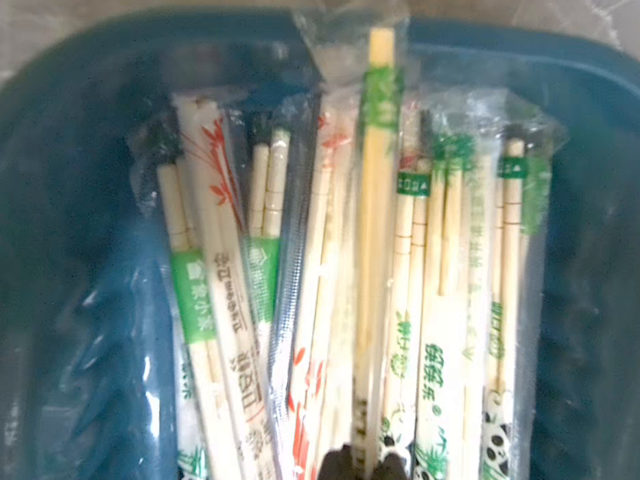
| depth reading for the surface at <304, 257> | 15.2 cm |
| est. distance the surface at <215, 174> to the surface at <310, 415> | 8.1 cm |
| the surface at <215, 174> depth value | 12.9 cm |
| camera depth of the surface at <310, 415> | 15.6 cm |
| distance camera to the surface at <259, 116> | 14.2 cm |
| viewer distance to the surface at <481, 469> | 15.7 cm |
| the surface at <513, 322> camera depth | 14.1 cm |
| camera depth of the surface at <590, 400> | 13.7 cm |
